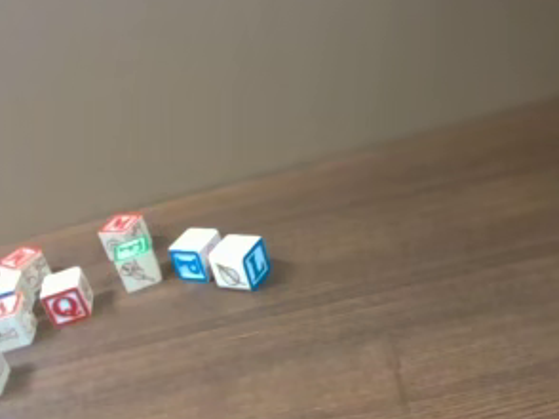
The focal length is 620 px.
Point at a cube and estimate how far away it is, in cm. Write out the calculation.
Location: (240, 259)
Edge pixels: (210, 261), (269, 261)
Span in pixels = 269 − 210 = 59 px
Physical span ≈ 4.3 cm
Depth = focal length × physical span ÷ span in pixels = 620 × 4.3 ÷ 59 = 45.2 cm
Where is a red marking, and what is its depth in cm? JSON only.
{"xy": [16, 259], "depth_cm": 52.5}
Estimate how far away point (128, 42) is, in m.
0.566
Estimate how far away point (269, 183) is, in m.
0.612
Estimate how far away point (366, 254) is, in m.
0.460
